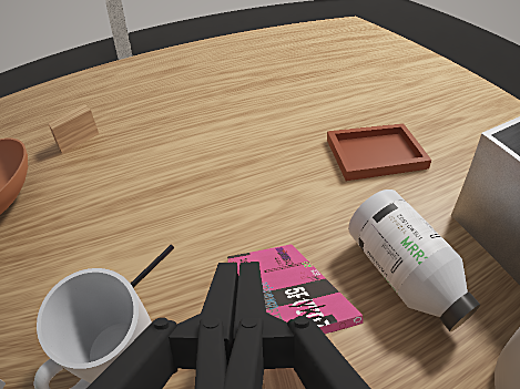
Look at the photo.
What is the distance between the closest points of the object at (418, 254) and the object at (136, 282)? 15.8 cm
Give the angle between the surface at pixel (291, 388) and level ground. 0°
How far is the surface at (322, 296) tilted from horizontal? 38°
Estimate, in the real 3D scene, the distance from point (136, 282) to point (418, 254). 23.0 cm
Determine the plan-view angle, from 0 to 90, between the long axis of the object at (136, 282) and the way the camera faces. 38°
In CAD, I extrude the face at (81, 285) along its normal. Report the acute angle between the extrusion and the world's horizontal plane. 1°
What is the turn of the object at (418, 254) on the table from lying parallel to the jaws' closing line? 69°
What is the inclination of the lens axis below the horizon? 43°
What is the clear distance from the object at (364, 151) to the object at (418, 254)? 7.1 cm
